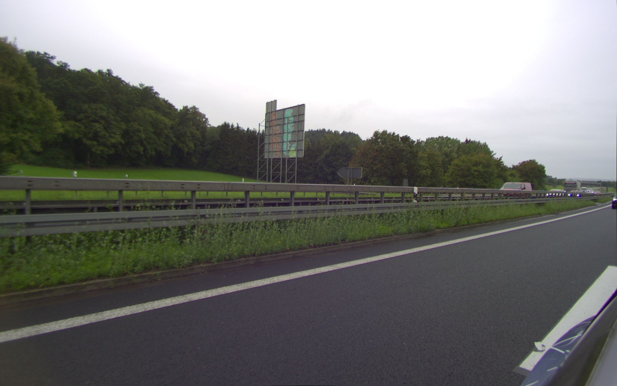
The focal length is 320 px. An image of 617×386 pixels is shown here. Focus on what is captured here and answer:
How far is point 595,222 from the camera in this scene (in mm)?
15404

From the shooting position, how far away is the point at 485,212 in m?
15.2

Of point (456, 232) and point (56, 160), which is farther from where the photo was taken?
point (56, 160)

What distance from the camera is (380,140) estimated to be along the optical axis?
49365mm

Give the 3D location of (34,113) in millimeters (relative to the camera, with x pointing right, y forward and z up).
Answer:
(-18986, 22438, 5125)

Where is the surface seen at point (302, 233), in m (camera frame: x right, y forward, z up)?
(-0.04, 7.60, -1.01)

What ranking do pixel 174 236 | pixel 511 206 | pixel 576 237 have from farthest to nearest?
pixel 511 206 > pixel 576 237 > pixel 174 236

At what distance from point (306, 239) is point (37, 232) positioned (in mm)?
4996

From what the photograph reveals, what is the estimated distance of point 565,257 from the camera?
284 inches

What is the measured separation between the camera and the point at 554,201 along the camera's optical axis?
80.2 feet

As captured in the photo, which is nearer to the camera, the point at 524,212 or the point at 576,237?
the point at 576,237

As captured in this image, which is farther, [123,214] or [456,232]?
[456,232]

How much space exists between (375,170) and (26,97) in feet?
136

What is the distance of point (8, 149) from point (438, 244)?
93.8 ft

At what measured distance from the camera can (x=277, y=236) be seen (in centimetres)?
744

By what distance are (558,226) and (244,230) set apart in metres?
13.8

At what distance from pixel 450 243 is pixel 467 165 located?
6834cm

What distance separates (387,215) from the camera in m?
10.4

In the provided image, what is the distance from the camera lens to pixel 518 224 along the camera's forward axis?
14.4 m

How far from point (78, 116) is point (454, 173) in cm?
9055

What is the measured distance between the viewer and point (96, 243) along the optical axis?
16.7 feet

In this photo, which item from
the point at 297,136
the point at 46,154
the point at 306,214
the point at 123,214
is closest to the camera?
the point at 123,214

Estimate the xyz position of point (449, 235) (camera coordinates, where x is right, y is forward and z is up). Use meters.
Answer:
(4.74, 10.43, -1.45)
